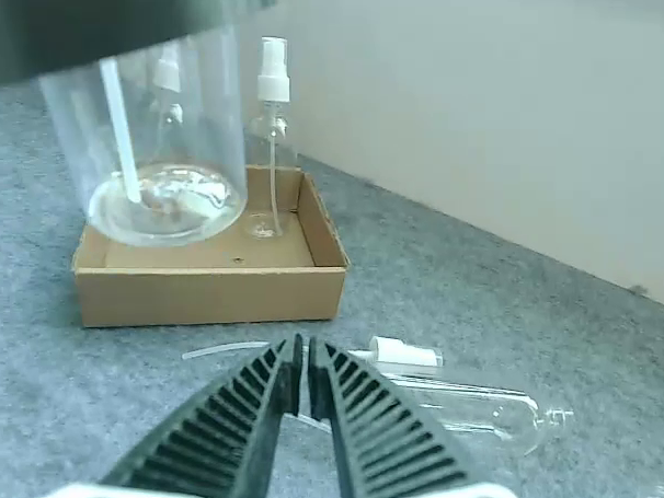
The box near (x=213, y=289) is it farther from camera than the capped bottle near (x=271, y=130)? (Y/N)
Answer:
N.
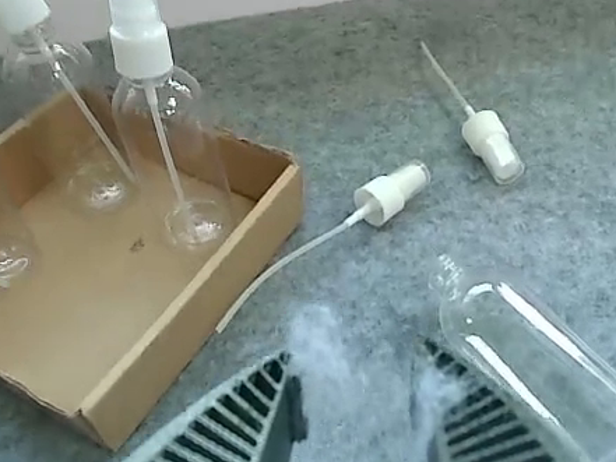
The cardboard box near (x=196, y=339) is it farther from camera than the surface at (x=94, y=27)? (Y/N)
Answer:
N.
